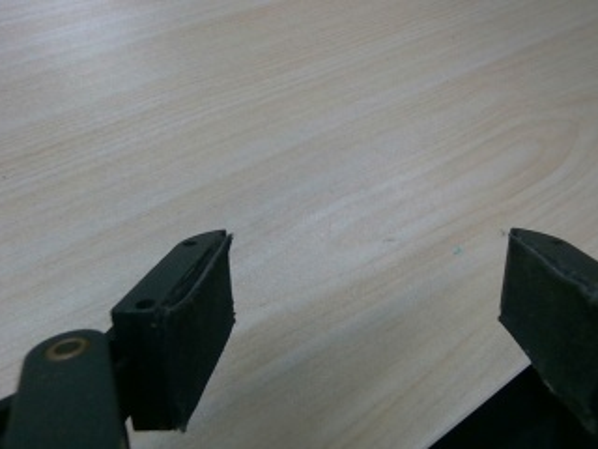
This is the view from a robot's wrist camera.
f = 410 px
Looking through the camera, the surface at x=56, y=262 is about 140 millimeters away.
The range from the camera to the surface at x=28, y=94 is 173 millimeters.
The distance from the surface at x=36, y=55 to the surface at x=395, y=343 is 189 millimeters.
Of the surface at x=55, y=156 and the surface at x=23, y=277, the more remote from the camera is the surface at x=55, y=156.
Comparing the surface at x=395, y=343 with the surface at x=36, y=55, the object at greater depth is the surface at x=36, y=55.
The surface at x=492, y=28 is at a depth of 211 millimeters.
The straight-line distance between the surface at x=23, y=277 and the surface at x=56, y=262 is 10 millimeters.
